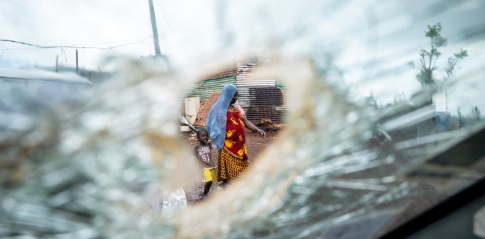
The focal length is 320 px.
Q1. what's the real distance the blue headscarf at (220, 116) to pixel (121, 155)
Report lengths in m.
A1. About 2.623 m, straight-line.

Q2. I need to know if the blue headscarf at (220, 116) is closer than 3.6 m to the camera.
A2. No.

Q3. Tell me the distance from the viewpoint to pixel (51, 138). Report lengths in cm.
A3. Approximately 221.8 cm.

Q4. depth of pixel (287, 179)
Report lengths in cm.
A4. The depth is 247.6 cm.

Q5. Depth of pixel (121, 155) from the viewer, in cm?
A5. Estimated at 228.7 cm.

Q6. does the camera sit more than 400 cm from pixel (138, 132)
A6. No.

